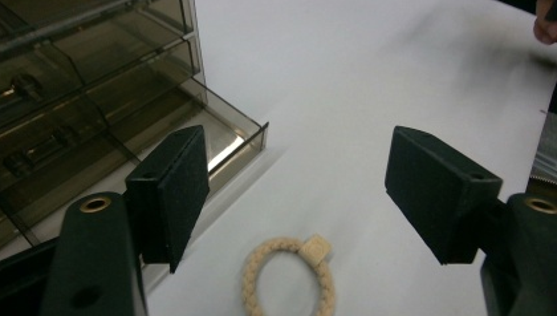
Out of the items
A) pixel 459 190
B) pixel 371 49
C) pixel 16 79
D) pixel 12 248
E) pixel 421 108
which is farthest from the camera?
pixel 371 49

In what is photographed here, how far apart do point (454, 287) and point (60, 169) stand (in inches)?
9.92

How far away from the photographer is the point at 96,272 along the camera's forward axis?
52 mm

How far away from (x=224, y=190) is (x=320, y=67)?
0.175 meters

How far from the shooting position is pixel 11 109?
0.130 metres

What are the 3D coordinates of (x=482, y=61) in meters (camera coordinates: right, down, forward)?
(0.238, -0.113, 0.335)

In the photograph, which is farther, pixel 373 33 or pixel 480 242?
pixel 373 33

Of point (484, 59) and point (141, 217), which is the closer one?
point (141, 217)

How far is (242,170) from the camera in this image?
0.220 m

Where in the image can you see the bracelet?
(249, 280)

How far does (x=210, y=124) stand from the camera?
0.787 feet

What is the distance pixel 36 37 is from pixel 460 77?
1.186 feet

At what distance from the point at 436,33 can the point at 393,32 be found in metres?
0.059

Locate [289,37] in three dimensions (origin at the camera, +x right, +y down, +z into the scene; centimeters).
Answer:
(1.3, -13.9, 33.3)

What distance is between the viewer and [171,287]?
16.8cm

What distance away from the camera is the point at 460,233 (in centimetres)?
7.7

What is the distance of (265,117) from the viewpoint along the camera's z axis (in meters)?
0.256

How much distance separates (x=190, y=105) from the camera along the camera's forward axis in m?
0.240
